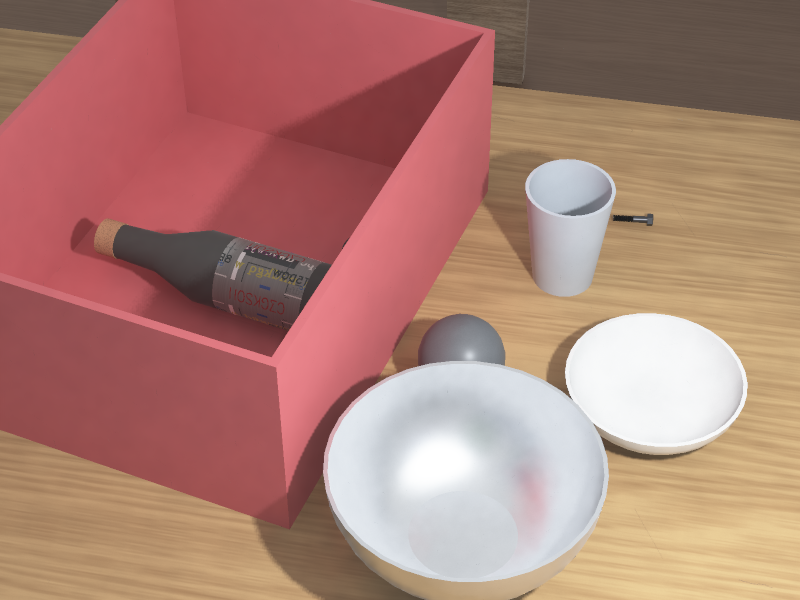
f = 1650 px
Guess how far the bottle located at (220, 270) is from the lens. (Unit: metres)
1.29 m
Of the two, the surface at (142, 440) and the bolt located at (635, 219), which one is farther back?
the bolt located at (635, 219)
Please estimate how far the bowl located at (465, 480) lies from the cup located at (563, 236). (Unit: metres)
0.22 m
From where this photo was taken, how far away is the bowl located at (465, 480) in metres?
1.20 m
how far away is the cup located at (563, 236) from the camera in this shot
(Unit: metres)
1.29 m
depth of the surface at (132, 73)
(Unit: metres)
1.40 m
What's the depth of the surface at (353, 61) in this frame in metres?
1.40 m
